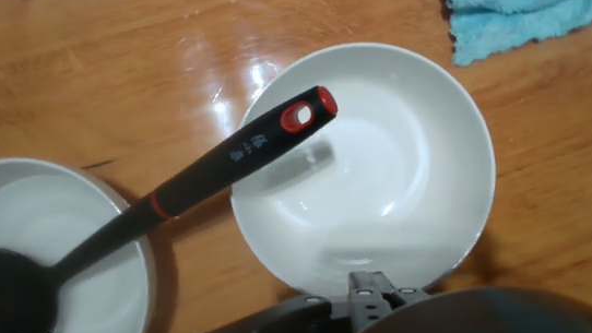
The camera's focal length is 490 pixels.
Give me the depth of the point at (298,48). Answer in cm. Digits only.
42.4
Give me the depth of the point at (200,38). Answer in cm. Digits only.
42.3
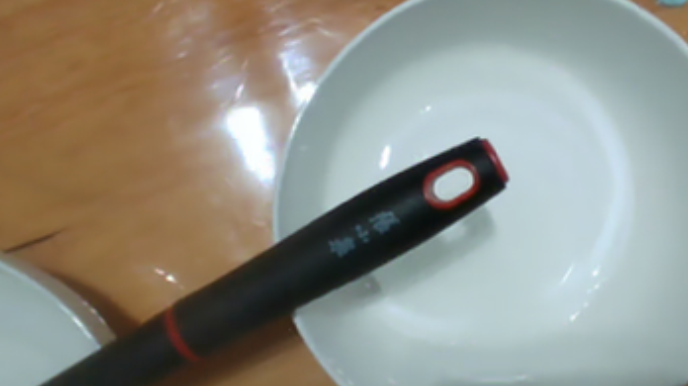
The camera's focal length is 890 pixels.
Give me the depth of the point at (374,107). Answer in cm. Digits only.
39.4
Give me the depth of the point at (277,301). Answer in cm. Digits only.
31.3
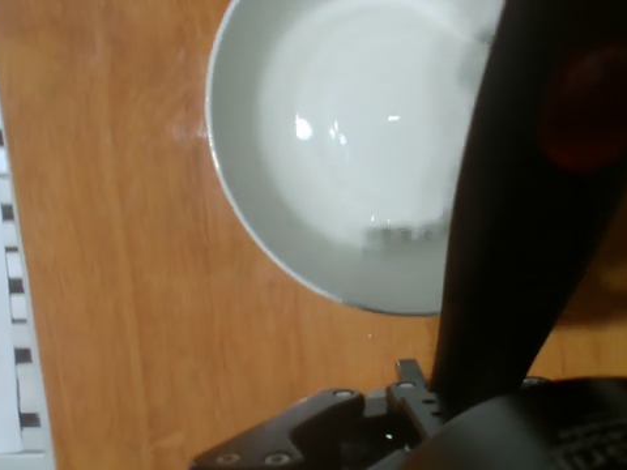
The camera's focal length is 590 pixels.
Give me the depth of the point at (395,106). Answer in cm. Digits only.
32.8
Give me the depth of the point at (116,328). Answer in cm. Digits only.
37.6
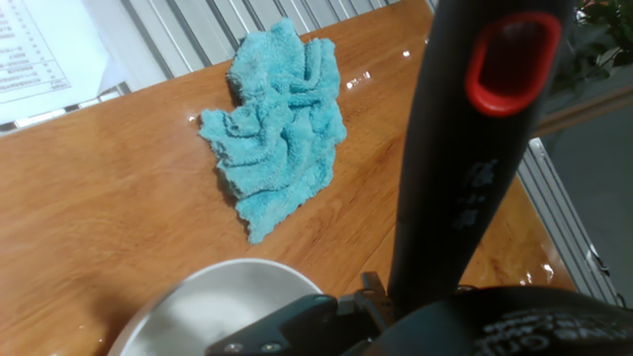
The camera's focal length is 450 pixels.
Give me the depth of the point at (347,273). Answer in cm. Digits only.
47.1
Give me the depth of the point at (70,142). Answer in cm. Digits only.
33.0
